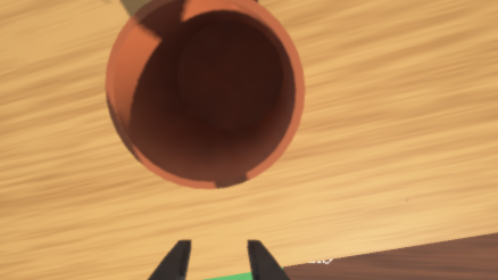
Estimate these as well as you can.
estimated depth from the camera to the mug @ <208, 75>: 20 cm.
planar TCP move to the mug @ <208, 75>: Left 1 cm and up 7 cm.
